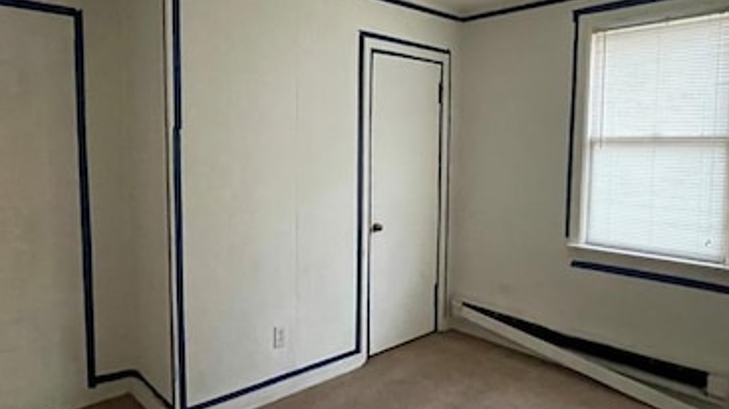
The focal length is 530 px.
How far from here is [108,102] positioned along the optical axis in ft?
9.47

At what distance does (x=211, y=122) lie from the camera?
2.63 m

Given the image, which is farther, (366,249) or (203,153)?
(366,249)

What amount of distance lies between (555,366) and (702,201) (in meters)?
1.34

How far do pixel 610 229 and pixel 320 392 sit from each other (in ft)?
6.32

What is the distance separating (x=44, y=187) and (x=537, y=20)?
9.54 feet

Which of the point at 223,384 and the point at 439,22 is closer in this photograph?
the point at 223,384

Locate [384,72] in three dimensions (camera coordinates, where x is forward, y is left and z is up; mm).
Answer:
(3342, -139, 836)

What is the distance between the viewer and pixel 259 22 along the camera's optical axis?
2738 mm

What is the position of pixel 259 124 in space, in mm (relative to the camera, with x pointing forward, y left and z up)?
(2786, 524, 416)

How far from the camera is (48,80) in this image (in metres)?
2.72

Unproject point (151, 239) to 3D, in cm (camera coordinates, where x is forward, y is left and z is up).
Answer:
(279, 104, -17)

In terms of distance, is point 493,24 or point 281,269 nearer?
point 281,269

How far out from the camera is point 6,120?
2641 millimetres

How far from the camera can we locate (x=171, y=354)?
8.70 ft

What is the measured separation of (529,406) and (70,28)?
303cm

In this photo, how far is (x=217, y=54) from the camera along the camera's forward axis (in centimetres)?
262

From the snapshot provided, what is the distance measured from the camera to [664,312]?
278 centimetres

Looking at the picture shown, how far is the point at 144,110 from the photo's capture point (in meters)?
2.72

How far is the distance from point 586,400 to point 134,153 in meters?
2.74

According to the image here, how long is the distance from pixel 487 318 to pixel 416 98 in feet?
5.25
